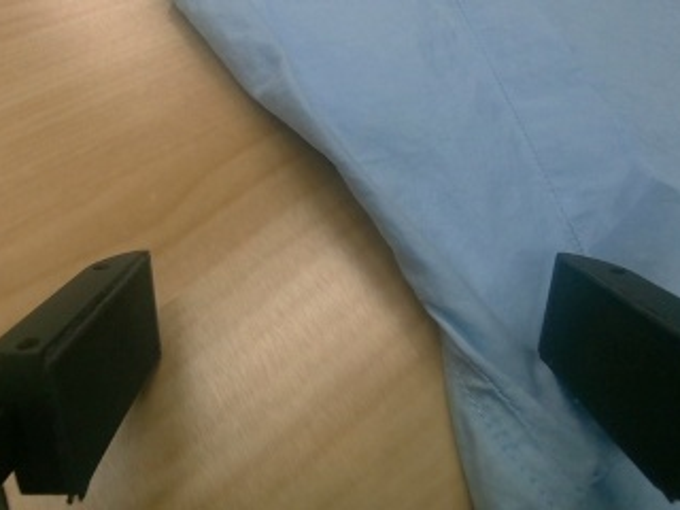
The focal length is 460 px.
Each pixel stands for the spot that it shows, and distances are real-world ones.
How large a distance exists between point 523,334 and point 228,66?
0.358 feet

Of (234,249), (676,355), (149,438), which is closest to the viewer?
(676,355)

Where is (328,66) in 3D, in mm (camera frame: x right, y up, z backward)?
(-3, 51, -126)

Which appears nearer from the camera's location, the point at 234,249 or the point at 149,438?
the point at 149,438

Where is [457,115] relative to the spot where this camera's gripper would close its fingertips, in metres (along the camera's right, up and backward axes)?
(0.029, 0.044, -0.009)

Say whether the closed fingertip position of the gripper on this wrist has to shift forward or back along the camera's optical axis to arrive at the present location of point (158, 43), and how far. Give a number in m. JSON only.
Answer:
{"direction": "forward", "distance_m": 0.029}

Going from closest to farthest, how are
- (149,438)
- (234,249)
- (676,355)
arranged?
(676,355) → (149,438) → (234,249)

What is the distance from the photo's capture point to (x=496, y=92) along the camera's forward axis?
5.14 inches

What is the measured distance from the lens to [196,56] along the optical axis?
0.141m

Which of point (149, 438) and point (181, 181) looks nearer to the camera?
point (149, 438)

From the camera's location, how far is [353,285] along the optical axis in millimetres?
108

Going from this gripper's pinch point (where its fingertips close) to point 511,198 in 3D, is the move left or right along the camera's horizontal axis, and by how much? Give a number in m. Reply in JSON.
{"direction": "right", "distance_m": 0.038}

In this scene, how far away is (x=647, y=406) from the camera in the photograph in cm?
7.0

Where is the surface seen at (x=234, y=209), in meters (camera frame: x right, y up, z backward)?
(-0.027, 0.012, -0.116)

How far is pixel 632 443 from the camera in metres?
0.073

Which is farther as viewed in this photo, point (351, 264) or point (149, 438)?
point (351, 264)

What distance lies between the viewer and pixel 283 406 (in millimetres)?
95

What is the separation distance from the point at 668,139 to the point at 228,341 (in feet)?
0.409

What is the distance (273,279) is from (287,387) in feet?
0.083

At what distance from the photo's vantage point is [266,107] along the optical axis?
0.126 metres

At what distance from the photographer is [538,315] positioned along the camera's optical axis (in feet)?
0.317

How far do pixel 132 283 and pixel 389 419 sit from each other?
0.057 meters

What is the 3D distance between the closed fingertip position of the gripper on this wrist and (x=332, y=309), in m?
0.011

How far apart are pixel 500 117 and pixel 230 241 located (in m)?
0.078

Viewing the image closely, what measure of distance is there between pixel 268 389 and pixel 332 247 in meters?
0.037

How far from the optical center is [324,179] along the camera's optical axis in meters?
0.119

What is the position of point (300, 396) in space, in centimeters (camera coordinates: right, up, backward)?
(-0.8, -2.9, -9.6)
